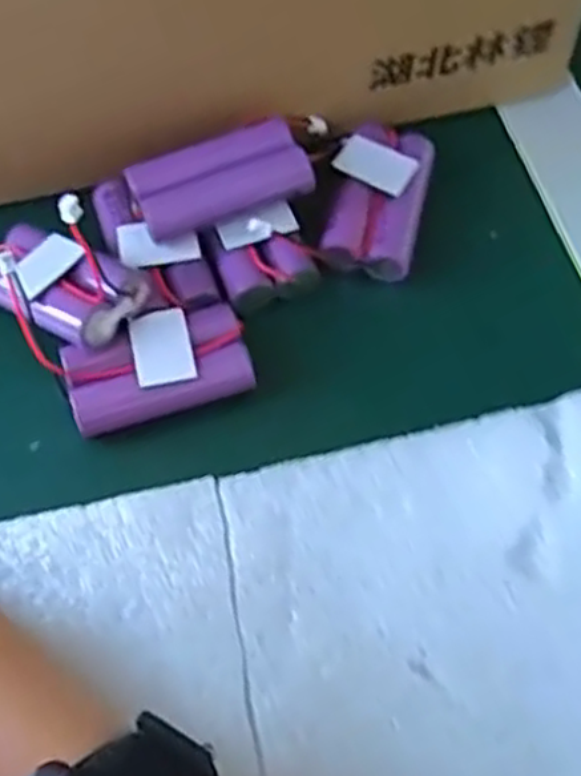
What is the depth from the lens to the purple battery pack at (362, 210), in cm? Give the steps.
Edges: (410, 131), (374, 280)
True size across the line of sight ~ 6.2 cm
Size in pixels = sqrt((410 - 374)**2 + (280 - 131)**2) = 153 px
Focal length ~ 920 px
Distance = focal length * true size / size in pixels = 920 * 6.2 / 153 = 37.3 cm
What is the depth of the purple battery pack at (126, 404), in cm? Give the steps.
Edges: (68, 395), (246, 345)
True size across the line of sight ~ 6.8 cm
Size in pixels = sqrt((246 - 68)**2 + (395 - 345)**2) = 185 px
Distance = focal length * true size / size in pixels = 920 * 6.8 / 185 = 33.8 cm
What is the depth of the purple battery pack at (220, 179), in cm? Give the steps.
Edges: (137, 207), (304, 150)
True size across the line of sight ~ 6.9 cm
Size in pixels = sqrt((304 - 137)**2 + (207 - 150)**2) = 176 px
Distance = focal length * true size / size in pixels = 920 * 6.9 / 176 = 36.1 cm
